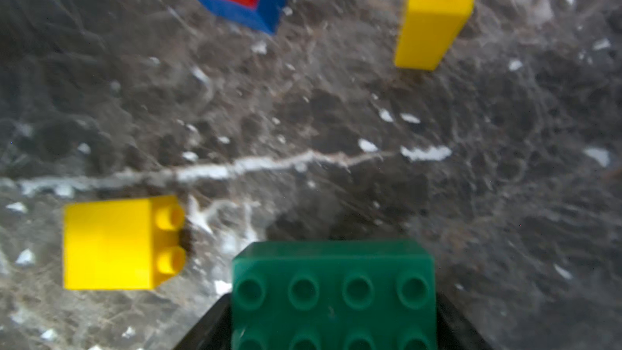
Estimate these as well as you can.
[request] Which is more near to the fingers, the blue brick at (260, 18) or the teal-green brick at (333, 304)?
[reply] teal-green brick
